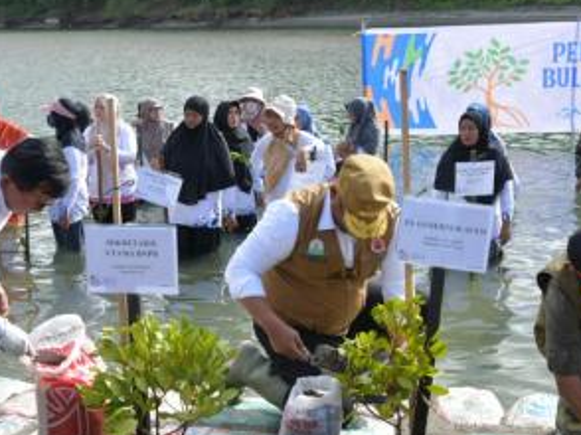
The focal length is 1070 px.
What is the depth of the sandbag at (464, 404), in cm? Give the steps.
Opposite edges: (432, 406), (503, 407)
True span ≈ 33.6 cm
Span in the image = √((503 − 432)² + (407 − 406)²) = 71 px
Distance = focal length × true span ÷ span in the image = 1070 × 33.6 ÷ 71 = 506.4 cm
